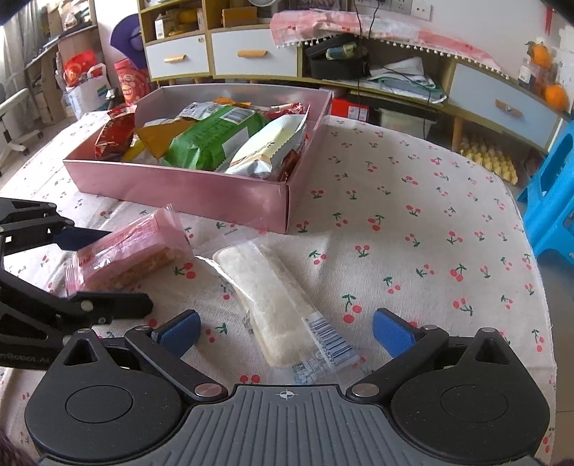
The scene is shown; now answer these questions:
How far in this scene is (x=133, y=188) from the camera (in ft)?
0.664

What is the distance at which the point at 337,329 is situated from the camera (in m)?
0.148

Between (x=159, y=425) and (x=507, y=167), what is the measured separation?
1.256 metres

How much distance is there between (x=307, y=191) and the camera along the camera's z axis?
225 millimetres

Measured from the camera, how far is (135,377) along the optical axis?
0.055 metres

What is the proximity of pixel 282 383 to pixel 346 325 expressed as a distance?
0.163 feet

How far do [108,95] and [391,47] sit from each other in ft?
5.292

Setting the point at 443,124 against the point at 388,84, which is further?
the point at 443,124

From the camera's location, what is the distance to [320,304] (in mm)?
158

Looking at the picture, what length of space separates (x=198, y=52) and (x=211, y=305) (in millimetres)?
1154

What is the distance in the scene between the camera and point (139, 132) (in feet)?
0.672

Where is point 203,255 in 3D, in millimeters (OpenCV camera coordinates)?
(-59, 5, 182)

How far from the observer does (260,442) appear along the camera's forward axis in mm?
41

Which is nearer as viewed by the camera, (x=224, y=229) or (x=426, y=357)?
(x=426, y=357)

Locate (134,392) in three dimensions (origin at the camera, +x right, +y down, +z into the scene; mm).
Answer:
(-36, 34, 49)

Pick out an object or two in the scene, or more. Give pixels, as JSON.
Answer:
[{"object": "clear-wrapped white rice bar", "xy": [276, 305]}]

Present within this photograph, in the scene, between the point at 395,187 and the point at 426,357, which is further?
the point at 395,187

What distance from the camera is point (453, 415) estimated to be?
0.135 ft
